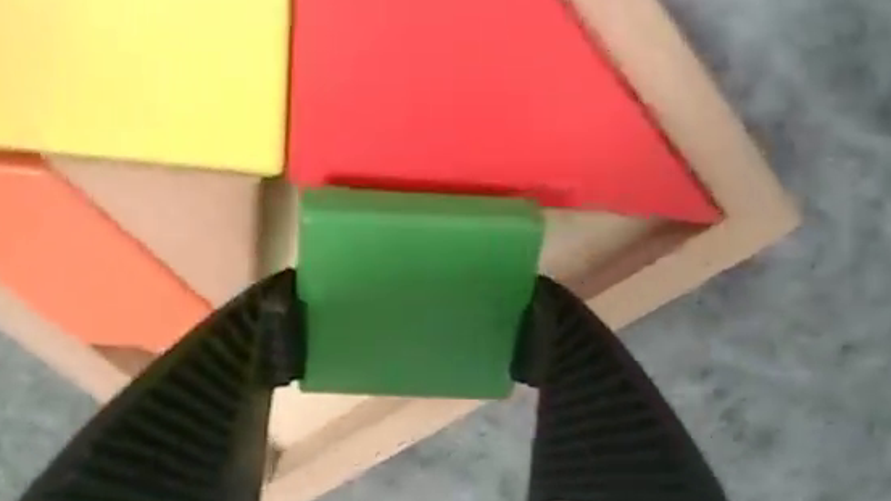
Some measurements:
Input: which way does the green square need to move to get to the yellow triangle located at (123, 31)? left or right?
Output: left
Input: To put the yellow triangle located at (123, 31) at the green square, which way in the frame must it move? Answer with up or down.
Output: down
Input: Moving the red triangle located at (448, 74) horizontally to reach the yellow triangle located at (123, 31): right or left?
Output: left
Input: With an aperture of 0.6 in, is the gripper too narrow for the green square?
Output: yes
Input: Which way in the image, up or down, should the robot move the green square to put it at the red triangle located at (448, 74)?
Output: up
